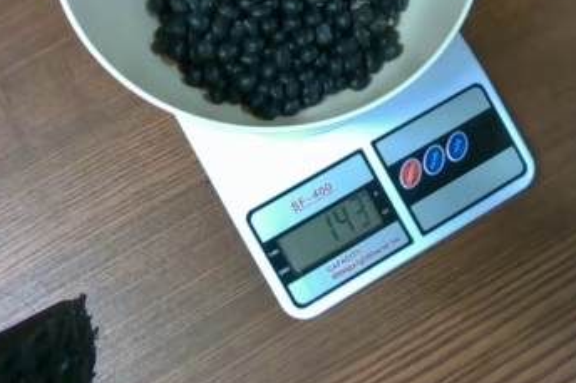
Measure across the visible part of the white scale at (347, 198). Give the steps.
True span ≈ 15.2 cm
Edges: (234, 224), (491, 83)
Span in the image = √((491 - 234)² + (224 - 83)²) = 293 px
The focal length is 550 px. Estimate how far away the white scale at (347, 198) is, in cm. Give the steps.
Depth = focal length · true span / span in the image = 550 · 15.2 / 293 = 28.5 cm
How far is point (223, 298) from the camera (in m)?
0.283
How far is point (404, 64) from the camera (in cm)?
24.5
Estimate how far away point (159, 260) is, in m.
0.284
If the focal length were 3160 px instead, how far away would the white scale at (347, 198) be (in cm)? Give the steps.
Depth = focal length · true span / span in the image = 3160 · 15.2 / 293 = 163.9 cm
